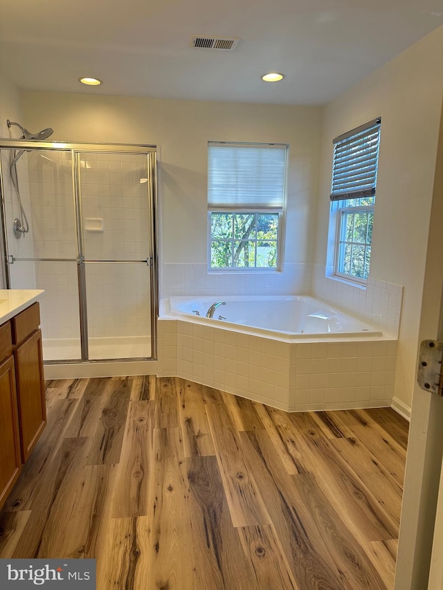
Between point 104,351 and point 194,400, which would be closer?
point 194,400

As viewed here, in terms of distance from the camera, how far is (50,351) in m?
3.75

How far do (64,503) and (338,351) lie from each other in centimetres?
193

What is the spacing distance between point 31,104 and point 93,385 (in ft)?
8.56

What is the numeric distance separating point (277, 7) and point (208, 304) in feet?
8.13

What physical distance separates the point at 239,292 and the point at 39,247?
2.06m

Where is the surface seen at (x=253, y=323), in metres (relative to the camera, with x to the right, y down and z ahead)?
(0.33, 0.29, 3.98)

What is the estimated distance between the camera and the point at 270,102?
3.87 m

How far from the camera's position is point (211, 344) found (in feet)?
10.3

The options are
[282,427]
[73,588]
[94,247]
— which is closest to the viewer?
[73,588]

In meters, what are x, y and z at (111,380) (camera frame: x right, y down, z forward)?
(-0.95, 0.73, 3.37)

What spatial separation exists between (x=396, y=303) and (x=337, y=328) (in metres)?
0.58

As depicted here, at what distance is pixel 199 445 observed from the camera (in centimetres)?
237

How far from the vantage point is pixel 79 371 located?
341cm

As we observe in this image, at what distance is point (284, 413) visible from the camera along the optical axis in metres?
2.81

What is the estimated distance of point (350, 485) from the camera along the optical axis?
6.61ft

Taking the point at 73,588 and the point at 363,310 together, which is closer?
the point at 73,588

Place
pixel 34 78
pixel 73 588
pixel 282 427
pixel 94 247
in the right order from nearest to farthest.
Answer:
pixel 73 588, pixel 282 427, pixel 34 78, pixel 94 247

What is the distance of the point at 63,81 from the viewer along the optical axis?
3.32m

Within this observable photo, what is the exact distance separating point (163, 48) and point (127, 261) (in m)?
1.75

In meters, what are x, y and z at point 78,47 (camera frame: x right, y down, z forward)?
(-0.97, -1.68, 2.66)

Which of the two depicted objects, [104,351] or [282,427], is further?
[104,351]

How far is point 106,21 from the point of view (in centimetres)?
233
